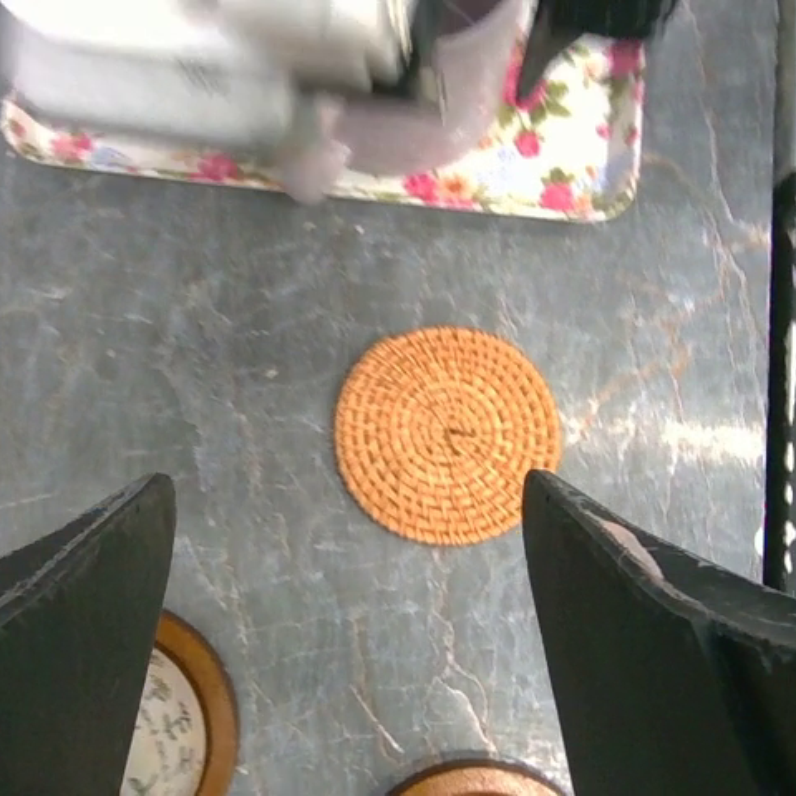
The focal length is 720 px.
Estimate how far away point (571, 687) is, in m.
0.116
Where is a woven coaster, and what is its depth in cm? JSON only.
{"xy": [448, 436], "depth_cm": 31.5}
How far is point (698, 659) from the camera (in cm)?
7.3
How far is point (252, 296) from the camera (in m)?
0.334
